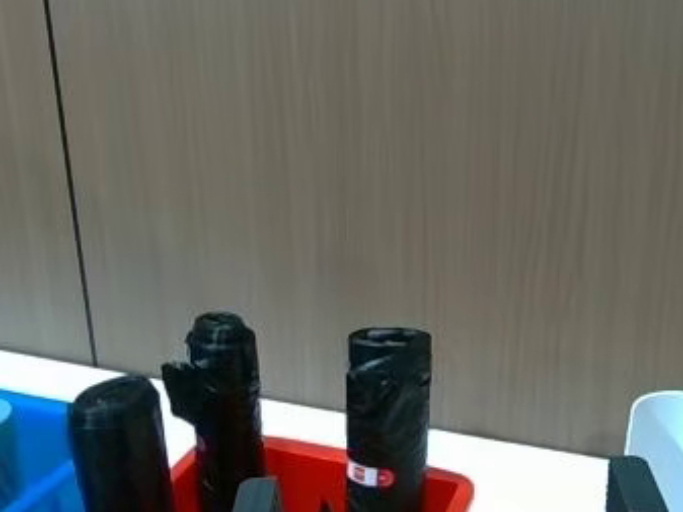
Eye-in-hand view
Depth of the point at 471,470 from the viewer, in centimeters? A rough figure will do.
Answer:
about 60 centimeters
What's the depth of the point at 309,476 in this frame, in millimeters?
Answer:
about 498 millimeters
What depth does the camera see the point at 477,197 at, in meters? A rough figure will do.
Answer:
about 0.58 meters
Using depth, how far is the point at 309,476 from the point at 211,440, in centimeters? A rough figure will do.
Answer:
about 7 centimeters
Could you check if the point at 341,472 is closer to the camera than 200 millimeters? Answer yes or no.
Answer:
no
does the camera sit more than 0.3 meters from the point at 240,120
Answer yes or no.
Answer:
yes
